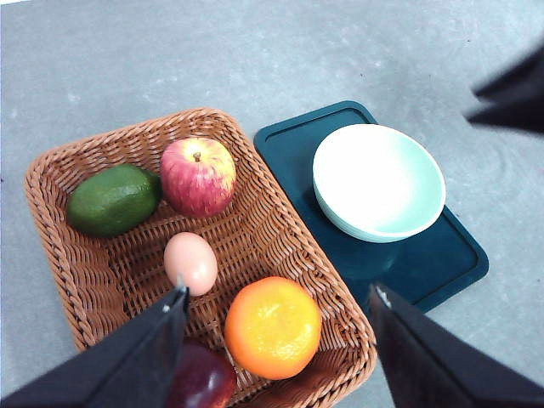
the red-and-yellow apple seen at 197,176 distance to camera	33.9 cm
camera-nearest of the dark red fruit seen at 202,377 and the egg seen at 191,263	the dark red fruit
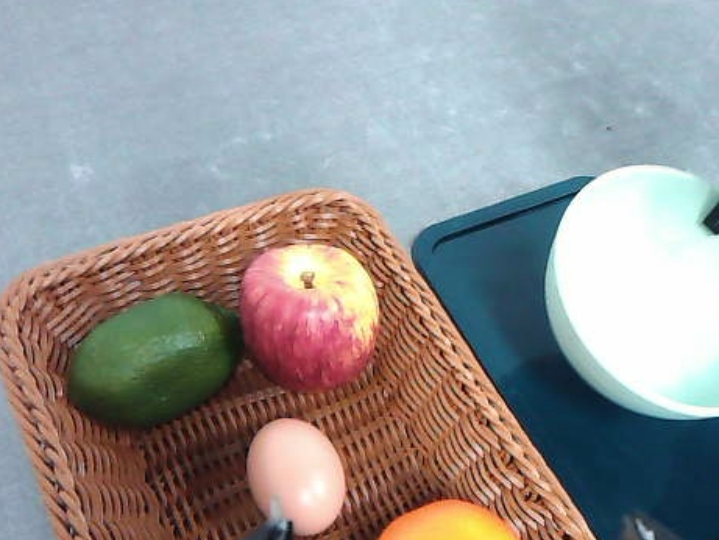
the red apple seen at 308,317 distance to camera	33.9 cm
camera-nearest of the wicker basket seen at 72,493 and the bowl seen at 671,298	the wicker basket
